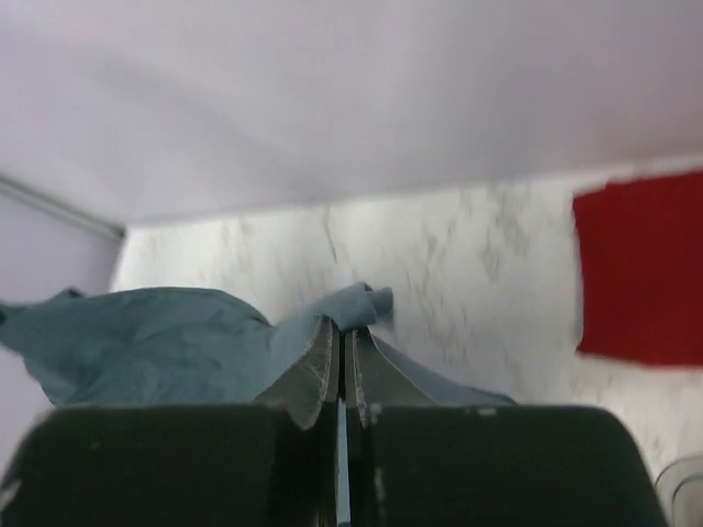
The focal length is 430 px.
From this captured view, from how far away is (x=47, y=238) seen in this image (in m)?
0.801

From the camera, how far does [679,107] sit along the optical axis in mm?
410

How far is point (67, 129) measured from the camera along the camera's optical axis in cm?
57.8

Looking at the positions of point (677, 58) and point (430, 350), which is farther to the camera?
point (430, 350)

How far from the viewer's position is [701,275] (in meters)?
0.389

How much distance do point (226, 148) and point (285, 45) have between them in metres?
0.214

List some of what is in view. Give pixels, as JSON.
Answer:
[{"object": "shirt", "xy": [166, 346]}]

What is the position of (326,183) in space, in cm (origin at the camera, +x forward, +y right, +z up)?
(63.7, -3.4, 11.9)

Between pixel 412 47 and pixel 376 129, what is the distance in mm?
126

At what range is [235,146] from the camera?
57.2cm

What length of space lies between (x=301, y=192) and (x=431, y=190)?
7.90 inches

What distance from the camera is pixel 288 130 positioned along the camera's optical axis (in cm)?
52.4

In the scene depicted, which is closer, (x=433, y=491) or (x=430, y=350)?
(x=433, y=491)

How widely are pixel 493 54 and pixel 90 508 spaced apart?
430 mm

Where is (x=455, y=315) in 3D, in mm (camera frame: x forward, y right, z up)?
(542, 134, -65)

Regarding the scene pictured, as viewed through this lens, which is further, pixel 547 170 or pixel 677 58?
pixel 547 170

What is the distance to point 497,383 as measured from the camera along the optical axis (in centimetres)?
49.5

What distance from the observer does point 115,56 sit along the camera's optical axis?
1.433 feet
